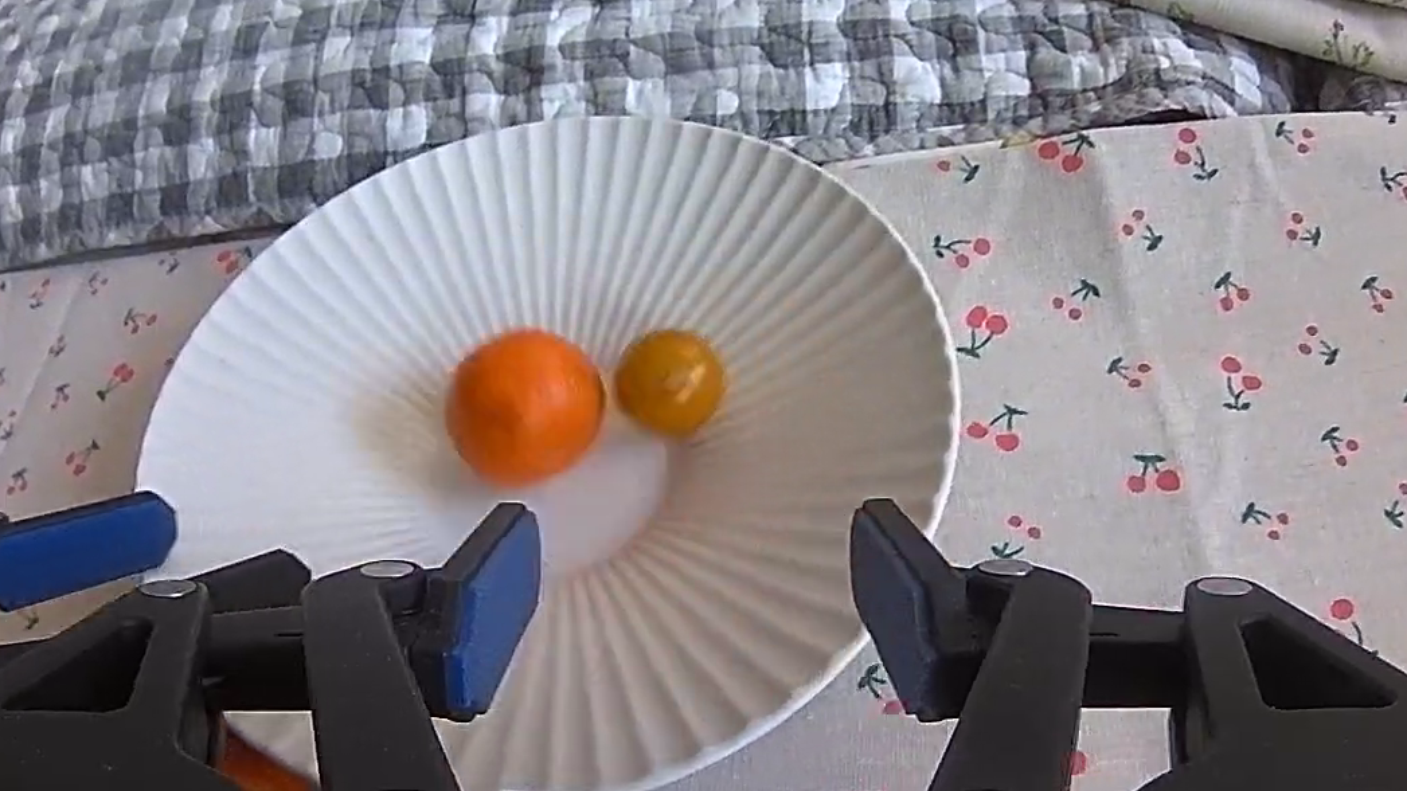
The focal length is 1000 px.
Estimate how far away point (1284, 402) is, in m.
0.245
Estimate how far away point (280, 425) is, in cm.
26.9
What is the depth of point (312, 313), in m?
0.291
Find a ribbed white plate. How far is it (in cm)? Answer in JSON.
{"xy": [691, 619], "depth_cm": 21.7}
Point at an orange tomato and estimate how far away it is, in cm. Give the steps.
Position in the image: (527, 395)
Endpoints: (451, 439), (598, 373)
Span in pixels = √((598 - 451)² + (439 - 373)²) = 161 px
Physical span ≈ 4.4 cm
Distance = focal length × physical span / span in pixels = 1000 × 4.4 / 161 = 27.3 cm
